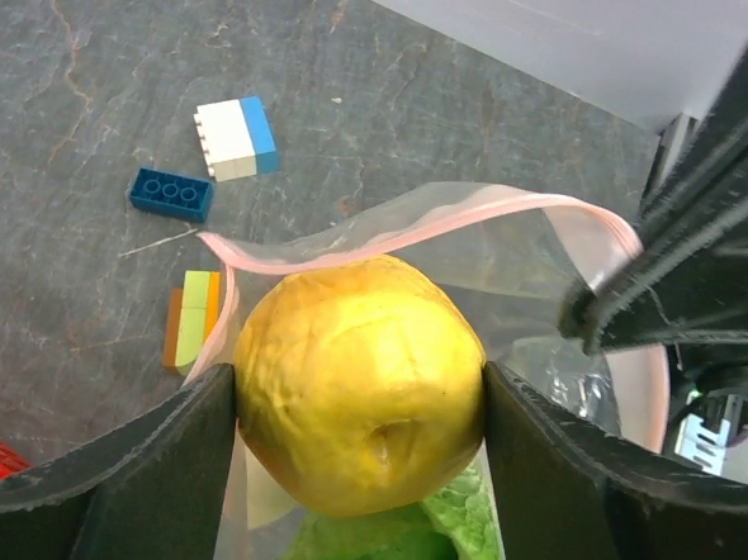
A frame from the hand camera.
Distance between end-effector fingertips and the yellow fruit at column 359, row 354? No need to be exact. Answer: 0.03 m
